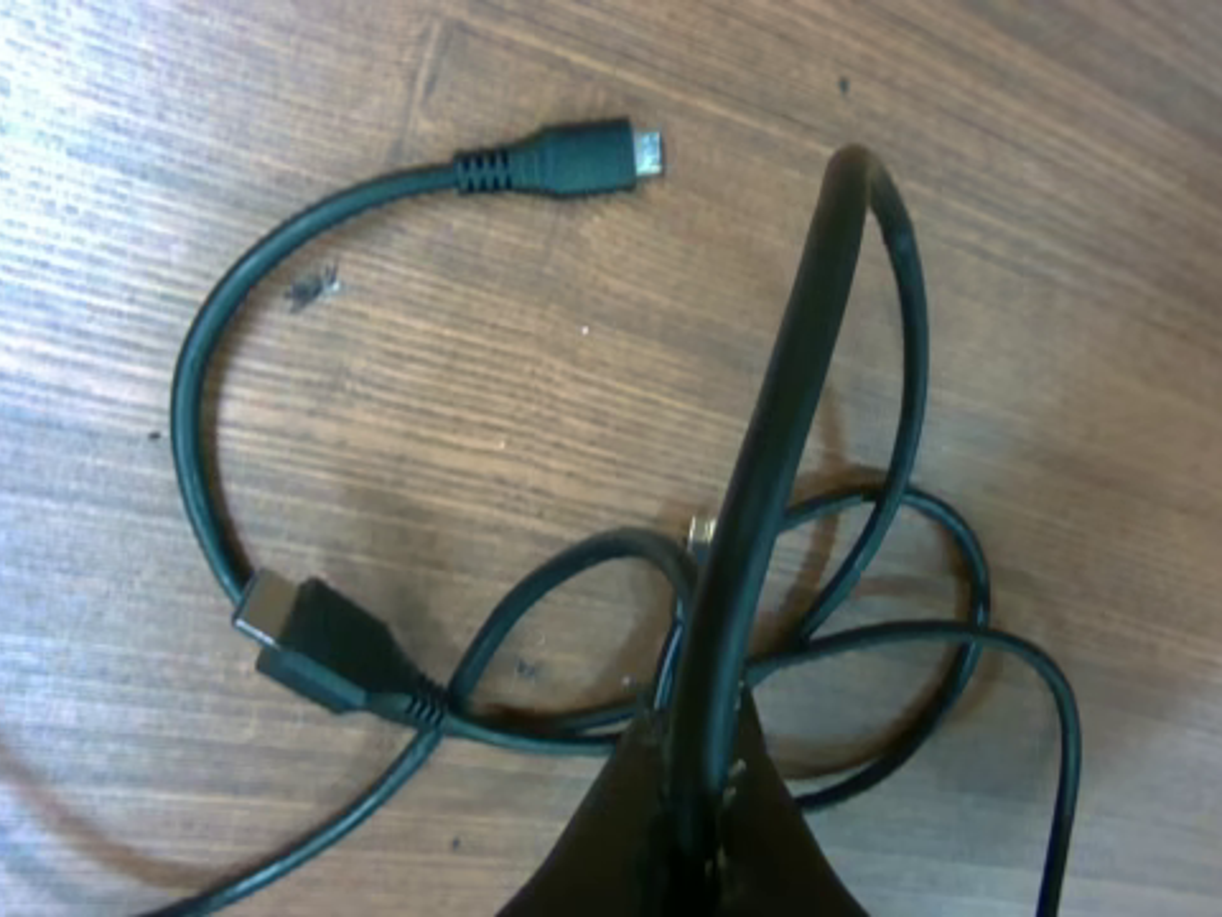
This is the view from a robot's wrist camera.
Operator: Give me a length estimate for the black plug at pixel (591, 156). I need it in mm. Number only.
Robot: 45
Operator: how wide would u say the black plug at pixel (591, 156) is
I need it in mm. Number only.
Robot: 14
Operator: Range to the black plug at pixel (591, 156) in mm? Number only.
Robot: 181
